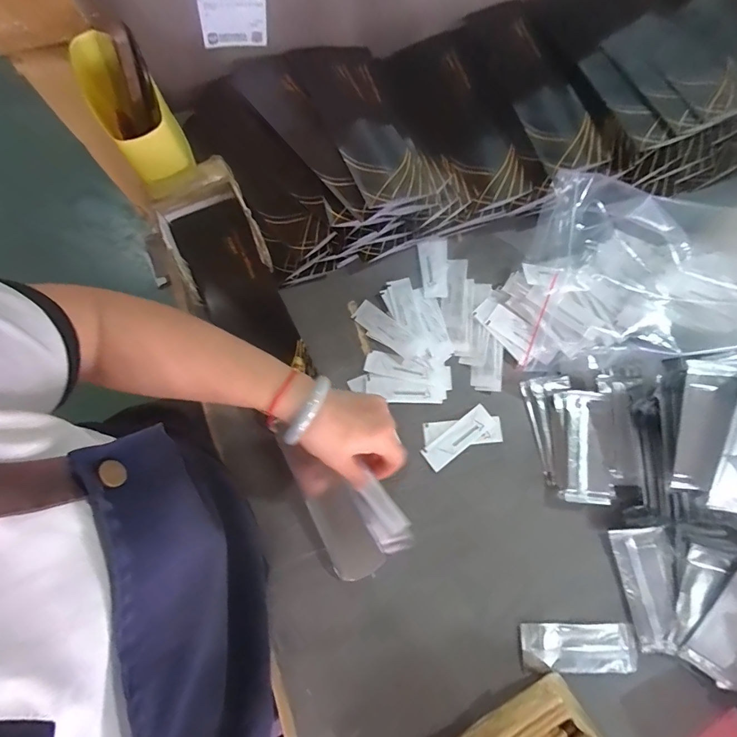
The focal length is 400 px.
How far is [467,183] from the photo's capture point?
49.2cm

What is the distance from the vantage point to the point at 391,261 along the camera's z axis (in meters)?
0.510

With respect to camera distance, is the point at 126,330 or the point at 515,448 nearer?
the point at 126,330

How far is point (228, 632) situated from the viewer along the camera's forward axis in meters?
0.275

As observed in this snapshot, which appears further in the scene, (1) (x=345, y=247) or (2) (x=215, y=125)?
(2) (x=215, y=125)

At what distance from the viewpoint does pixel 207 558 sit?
0.858 ft

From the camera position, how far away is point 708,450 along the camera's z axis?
15.73 inches

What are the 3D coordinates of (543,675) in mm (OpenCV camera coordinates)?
(184, 322, 418)

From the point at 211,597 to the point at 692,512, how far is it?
1.582 ft

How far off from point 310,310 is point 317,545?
272mm

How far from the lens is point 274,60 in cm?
50.8

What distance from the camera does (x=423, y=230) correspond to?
1.617 feet

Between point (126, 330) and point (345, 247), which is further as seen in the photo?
point (345, 247)

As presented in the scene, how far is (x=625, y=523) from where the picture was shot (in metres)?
0.458

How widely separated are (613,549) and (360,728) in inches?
13.10

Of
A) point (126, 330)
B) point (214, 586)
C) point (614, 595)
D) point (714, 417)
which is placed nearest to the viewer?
point (214, 586)

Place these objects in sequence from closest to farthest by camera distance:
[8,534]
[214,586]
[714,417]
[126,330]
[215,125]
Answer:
[8,534], [214,586], [126,330], [714,417], [215,125]

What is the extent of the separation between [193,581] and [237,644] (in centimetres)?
6.8

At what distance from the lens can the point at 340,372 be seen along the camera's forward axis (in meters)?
0.488

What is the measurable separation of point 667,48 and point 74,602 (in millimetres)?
751

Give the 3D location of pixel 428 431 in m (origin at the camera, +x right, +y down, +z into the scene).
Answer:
(0.071, 0.075, 0.472)

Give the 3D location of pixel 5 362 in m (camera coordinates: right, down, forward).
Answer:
(-0.199, -0.004, 0.219)

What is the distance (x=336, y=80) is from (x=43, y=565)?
1.813ft
